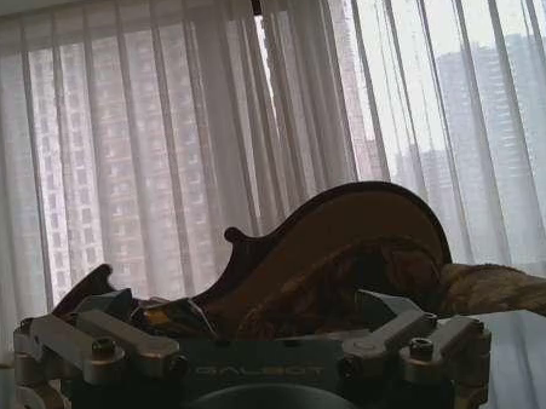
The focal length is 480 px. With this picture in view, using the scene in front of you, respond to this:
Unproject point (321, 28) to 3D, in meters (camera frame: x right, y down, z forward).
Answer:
(0.255, -0.950, 2.553)

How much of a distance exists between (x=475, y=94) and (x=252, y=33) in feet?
3.92

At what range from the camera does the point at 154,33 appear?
2.52m

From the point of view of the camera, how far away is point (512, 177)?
8.142 feet

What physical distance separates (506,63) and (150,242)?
2054 mm

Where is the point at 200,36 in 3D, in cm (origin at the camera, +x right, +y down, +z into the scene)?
(-39.8, -91.6, 252.3)

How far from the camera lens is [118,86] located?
8.211 feet

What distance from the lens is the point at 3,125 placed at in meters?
2.49

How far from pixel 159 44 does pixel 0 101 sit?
960 millimetres

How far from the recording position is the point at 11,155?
2.48 m

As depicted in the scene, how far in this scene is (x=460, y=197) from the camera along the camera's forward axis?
2481mm

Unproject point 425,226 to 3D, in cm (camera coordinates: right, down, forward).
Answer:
(55.8, 8.0, 182.4)

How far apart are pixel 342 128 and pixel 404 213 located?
2.702 feet

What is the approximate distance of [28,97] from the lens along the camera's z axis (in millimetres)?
2496

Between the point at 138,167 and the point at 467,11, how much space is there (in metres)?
1.91

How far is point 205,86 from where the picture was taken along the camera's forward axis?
2.51 m

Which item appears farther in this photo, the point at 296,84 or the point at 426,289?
the point at 296,84

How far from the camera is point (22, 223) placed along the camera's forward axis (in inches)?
96.91

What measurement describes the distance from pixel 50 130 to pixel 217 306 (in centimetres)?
146.2

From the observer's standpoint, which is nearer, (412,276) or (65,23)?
(412,276)
